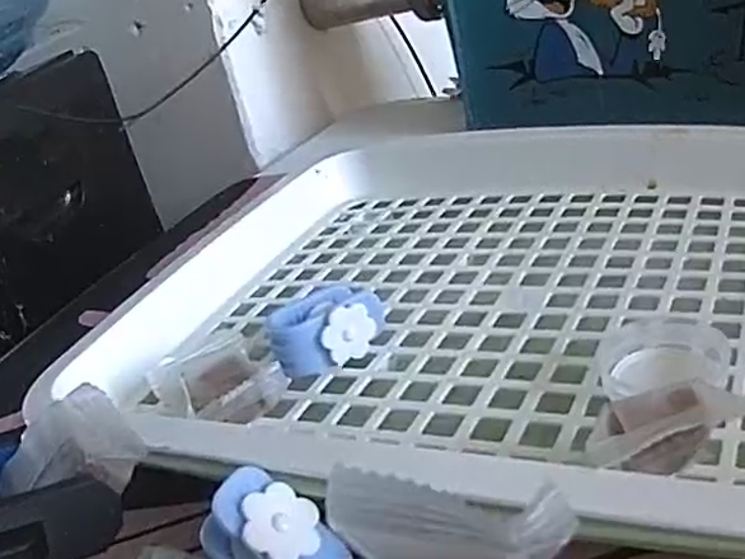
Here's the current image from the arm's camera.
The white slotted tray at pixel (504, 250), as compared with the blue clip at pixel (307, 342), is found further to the right in the image.
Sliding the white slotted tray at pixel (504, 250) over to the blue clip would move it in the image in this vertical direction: down.
